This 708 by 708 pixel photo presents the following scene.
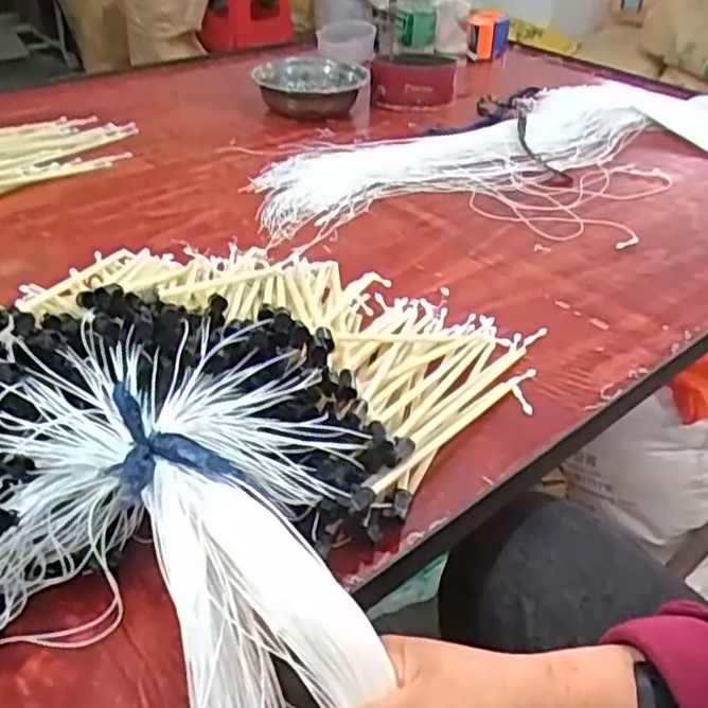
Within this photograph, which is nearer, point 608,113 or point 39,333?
point 39,333

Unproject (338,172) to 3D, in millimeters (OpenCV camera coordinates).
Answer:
(-17, -203, 816)

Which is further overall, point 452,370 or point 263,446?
point 452,370

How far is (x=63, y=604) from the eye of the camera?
375mm

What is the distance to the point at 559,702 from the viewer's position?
321 millimetres

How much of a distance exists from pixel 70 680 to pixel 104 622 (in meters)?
0.03

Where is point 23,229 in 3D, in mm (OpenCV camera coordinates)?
(-317, -119, 703)

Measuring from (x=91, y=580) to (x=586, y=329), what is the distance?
1.384 ft

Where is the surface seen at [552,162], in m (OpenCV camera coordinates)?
(0.241, -0.232, 0.887)

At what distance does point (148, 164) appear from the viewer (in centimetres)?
83.3

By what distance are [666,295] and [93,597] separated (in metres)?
0.53

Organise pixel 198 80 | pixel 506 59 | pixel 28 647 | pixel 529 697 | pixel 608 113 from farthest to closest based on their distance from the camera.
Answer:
1. pixel 506 59
2. pixel 198 80
3. pixel 608 113
4. pixel 28 647
5. pixel 529 697

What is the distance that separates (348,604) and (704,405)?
85.6 centimetres

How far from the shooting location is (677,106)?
1102mm

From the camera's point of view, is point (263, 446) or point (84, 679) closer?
point (84, 679)

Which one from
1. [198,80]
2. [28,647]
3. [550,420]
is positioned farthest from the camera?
[198,80]

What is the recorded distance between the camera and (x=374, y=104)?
1030 millimetres

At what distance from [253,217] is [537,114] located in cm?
47.5

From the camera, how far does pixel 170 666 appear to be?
1.156 ft

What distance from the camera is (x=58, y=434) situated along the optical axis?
1.232 feet

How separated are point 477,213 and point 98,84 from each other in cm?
61.5

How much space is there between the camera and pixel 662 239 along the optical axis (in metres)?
0.73

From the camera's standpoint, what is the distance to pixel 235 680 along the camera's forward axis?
333 mm
